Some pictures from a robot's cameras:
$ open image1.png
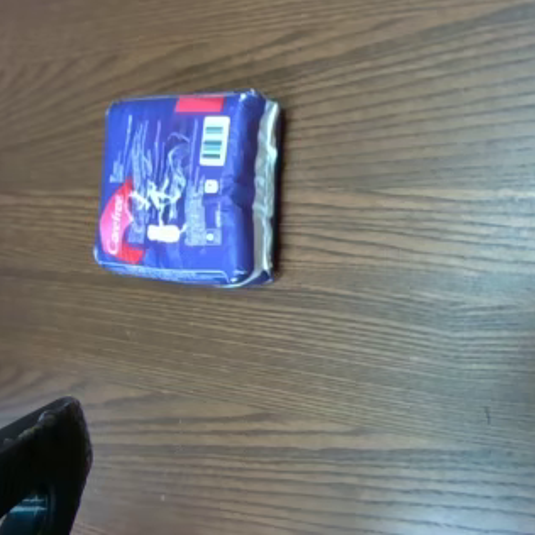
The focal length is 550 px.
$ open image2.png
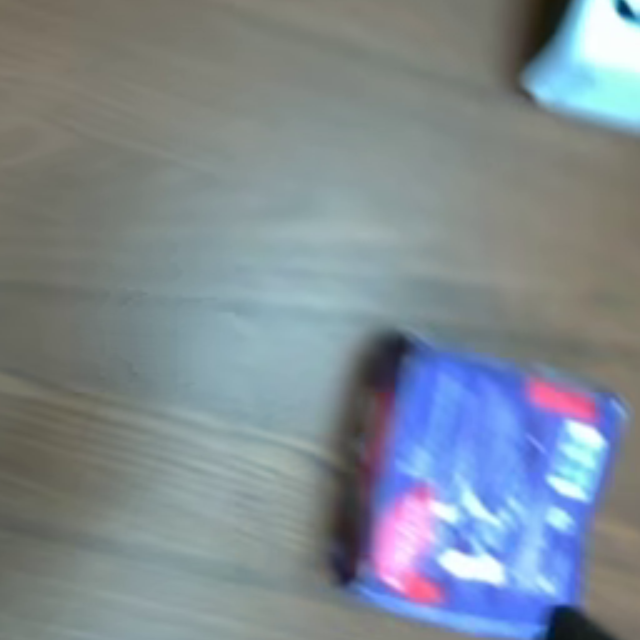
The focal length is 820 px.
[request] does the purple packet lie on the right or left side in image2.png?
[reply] right
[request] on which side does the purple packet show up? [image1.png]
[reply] left
